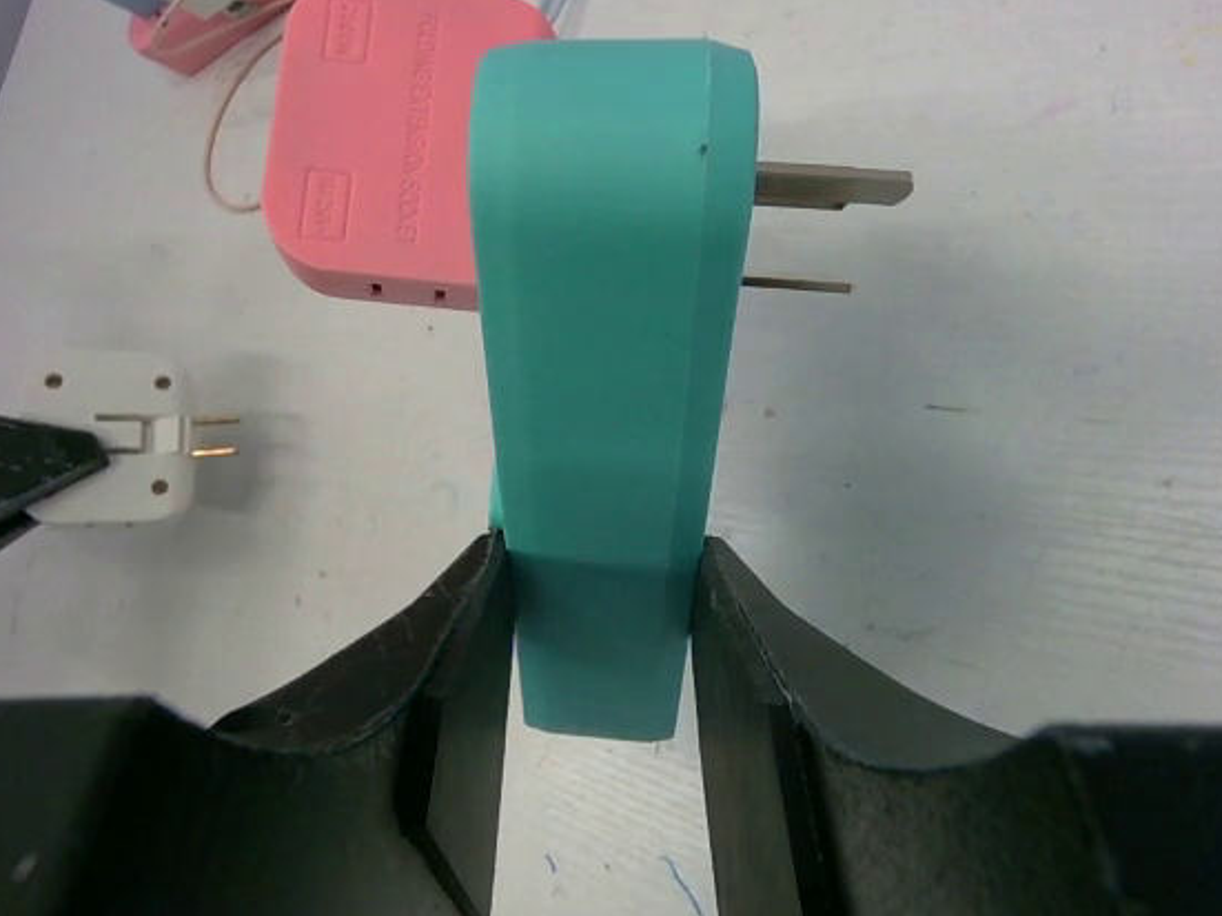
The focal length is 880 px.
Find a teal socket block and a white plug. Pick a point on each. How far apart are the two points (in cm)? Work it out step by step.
Teal socket block: pixel (611, 145), depth: about 9.0 cm
White plug: pixel (123, 395), depth: about 31.8 cm
Offset across the image: about 18.0 cm
Depth offset = 31.8 - 9.0 = 22.8 cm
Straight-line distance = sqrt(offset across the image^2 + depth offset^2) = sqrt(18.0^2 + 22.8^2) = 29.0 cm
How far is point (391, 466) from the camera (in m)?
0.321
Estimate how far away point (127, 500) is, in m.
0.312
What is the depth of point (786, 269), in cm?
25.4
